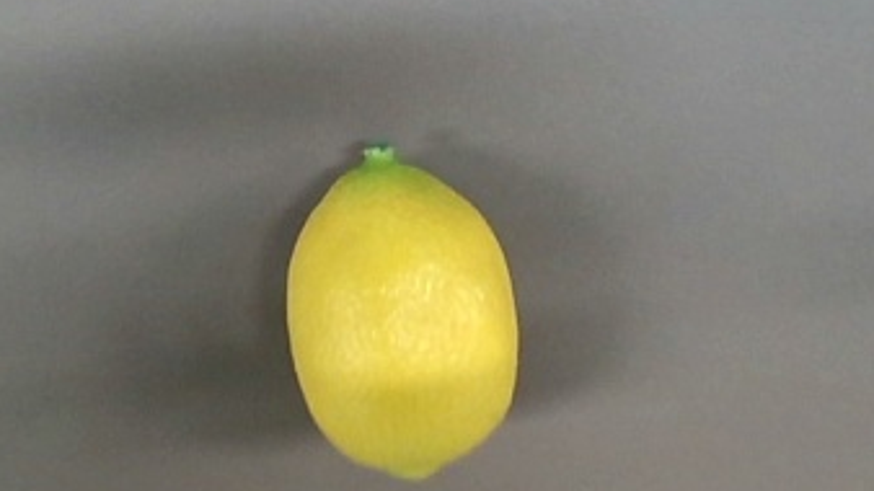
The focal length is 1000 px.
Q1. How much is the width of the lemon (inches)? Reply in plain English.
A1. I'd say 2.9 inches.

